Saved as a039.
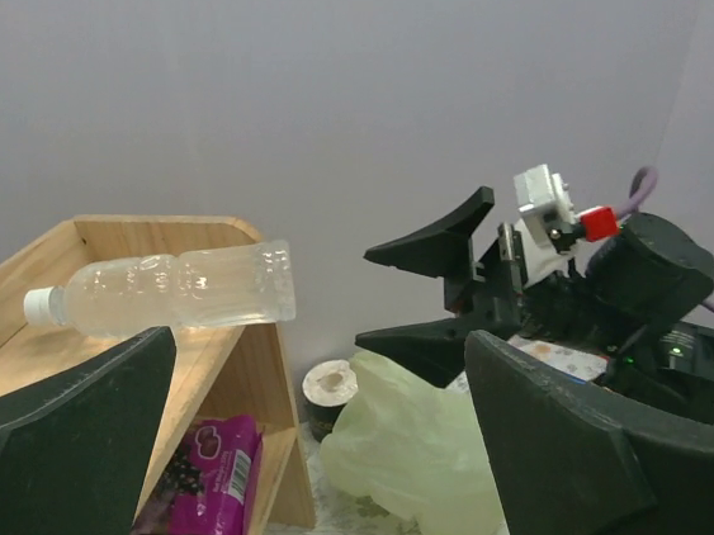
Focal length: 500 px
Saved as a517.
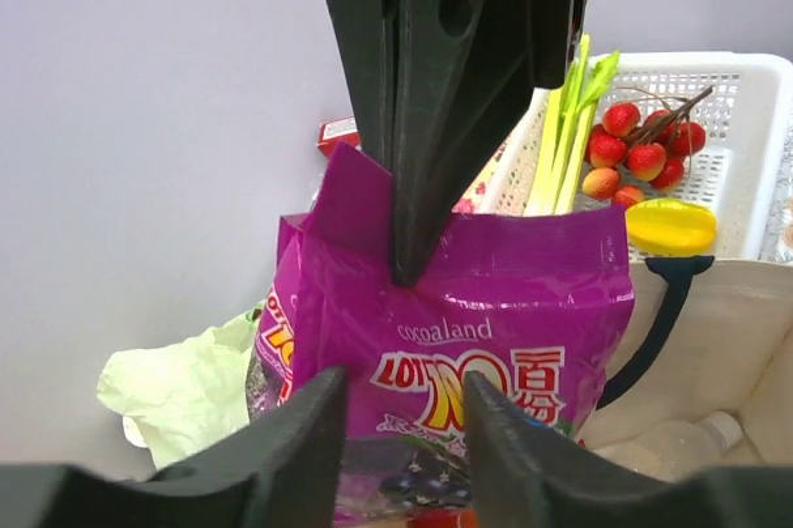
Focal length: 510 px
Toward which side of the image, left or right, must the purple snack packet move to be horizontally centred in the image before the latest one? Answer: right
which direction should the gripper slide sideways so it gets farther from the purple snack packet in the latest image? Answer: left
